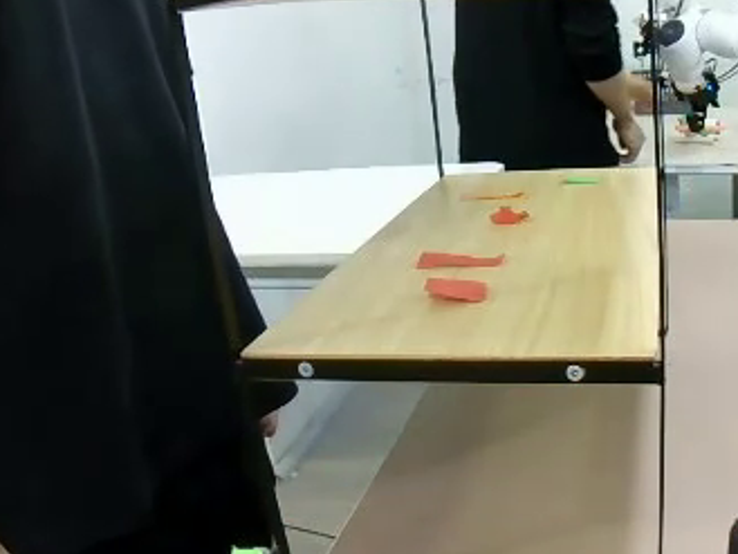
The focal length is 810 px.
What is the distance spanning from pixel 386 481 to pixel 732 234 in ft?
2.124

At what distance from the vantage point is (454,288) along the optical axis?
0.438m

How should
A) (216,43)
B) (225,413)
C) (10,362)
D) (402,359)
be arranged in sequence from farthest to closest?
(216,43) > (225,413) > (10,362) > (402,359)

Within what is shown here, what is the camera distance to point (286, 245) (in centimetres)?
127.5

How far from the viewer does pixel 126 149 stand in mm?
587

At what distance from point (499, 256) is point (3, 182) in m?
0.318

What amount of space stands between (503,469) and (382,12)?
9.708 ft

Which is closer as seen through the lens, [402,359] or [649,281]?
[402,359]

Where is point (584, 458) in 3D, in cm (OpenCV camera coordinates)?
(15.2, 12.8, 54.8)

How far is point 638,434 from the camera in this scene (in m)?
0.565

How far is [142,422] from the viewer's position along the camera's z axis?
59.7 centimetres

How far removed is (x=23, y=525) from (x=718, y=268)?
29.80 inches

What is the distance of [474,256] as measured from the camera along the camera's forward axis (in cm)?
49.0

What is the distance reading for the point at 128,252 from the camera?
1.926ft

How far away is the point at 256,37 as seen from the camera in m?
2.327

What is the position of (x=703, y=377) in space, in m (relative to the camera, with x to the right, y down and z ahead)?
(0.277, 0.082, 0.628)

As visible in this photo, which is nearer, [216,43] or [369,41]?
[216,43]

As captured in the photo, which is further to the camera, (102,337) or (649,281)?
(102,337)

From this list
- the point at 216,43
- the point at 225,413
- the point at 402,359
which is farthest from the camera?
the point at 216,43

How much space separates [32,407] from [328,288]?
222 millimetres

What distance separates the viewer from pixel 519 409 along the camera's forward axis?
0.634 meters

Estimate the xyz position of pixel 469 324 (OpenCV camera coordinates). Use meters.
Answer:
(0.049, 0.023, 0.393)

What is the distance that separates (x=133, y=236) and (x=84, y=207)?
0.068 metres
